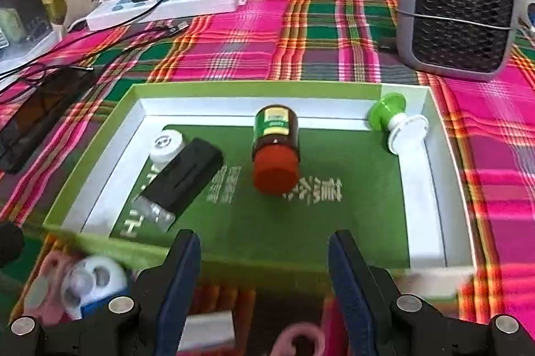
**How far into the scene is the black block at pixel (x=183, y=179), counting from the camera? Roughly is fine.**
21 centimeters

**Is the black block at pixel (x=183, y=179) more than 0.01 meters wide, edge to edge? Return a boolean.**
true

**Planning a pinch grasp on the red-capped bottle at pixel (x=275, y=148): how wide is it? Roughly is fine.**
3 centimeters

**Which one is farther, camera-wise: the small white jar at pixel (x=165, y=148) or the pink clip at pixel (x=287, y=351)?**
the small white jar

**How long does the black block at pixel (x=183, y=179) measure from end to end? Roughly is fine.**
7 centimeters

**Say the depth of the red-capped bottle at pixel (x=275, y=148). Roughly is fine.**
21 centimeters

